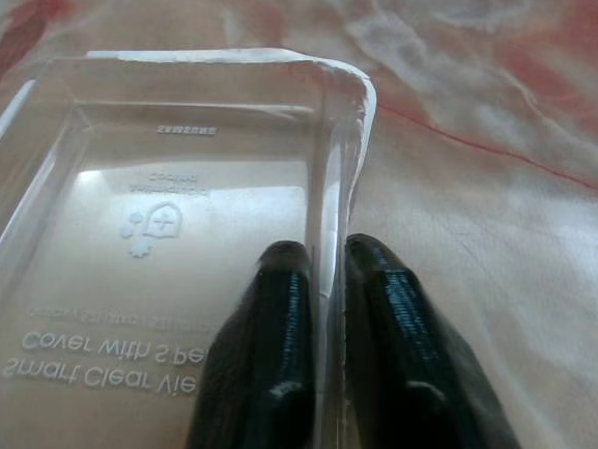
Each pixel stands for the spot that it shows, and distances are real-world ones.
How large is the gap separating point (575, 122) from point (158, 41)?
143 millimetres

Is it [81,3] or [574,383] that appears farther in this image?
[81,3]

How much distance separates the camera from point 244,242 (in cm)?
11.5

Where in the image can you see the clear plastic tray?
(154, 214)

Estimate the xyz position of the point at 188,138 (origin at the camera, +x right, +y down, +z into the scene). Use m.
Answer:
(-0.037, -0.029, 0.139)

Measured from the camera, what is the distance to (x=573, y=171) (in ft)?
0.393

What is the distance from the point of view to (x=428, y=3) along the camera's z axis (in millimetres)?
167

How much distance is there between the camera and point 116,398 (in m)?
0.095

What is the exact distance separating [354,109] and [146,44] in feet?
0.264

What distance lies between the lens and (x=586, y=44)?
0.151 m

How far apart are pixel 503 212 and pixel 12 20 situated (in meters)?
0.197

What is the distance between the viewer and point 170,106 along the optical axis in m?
0.147

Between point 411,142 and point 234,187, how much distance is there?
0.178ft

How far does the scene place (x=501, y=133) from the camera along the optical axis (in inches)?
5.03

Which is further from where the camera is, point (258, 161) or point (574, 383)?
point (258, 161)

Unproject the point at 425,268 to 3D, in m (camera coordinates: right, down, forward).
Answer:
(0.031, 0.011, 0.103)

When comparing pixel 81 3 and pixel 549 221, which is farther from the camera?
pixel 81 3

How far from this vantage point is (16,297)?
11.0 centimetres
